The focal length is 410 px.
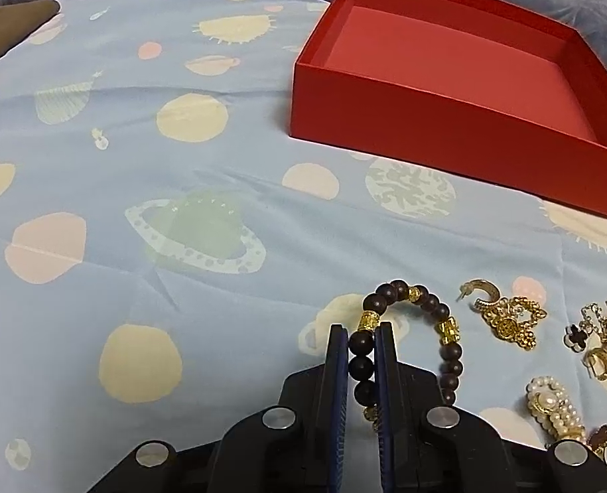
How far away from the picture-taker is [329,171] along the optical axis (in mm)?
218

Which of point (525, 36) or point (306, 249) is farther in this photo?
point (525, 36)

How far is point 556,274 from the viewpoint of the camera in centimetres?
18.7

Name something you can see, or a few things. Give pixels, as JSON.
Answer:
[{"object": "dark bead bracelet", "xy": [416, 322]}]

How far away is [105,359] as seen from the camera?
0.480ft

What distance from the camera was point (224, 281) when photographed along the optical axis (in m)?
0.172

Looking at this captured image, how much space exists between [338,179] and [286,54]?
0.138 m

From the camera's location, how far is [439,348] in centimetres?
16.1

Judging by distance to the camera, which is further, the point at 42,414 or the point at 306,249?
the point at 306,249

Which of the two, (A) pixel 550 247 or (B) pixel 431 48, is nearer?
(A) pixel 550 247

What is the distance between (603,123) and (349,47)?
223 mm

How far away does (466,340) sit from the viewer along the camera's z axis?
0.164 metres

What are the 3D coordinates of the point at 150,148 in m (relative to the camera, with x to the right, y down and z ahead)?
(-0.088, -0.054, 0.218)

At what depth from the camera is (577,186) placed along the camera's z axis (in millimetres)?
207

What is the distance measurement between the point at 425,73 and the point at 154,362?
0.279 m

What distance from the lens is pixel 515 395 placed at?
5.85 inches

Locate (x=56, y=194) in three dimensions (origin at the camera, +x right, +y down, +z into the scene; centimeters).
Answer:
(-13.5, -2.6, 19.3)

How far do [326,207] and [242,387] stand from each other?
97 millimetres
